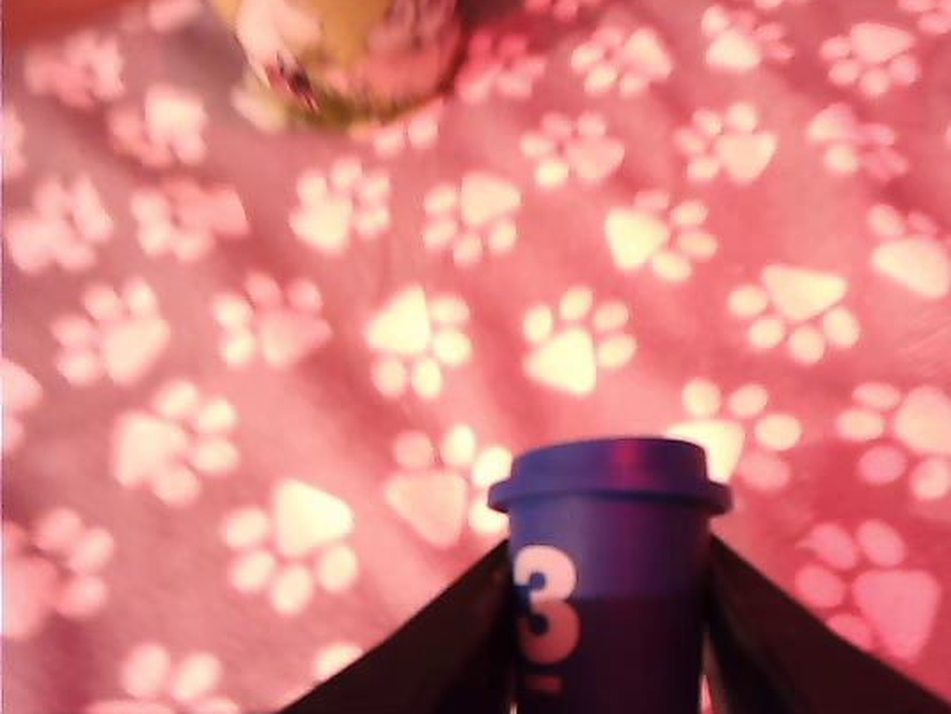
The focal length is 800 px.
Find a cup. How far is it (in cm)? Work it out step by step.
Position in the image: (348, 34)
Edges: (235, 36), (460, 36)
Span in pixels = 460 - 235 = 225 px
Real span ≈ 6.7 cm
Depth = focal length * real span / span in pixels = 800 * 6.7 / 225 = 23.8 cm
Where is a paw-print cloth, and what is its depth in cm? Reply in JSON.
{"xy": [786, 208], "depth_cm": 23.6}
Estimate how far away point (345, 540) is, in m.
0.196
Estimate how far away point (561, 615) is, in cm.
9.9
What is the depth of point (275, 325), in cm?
22.5
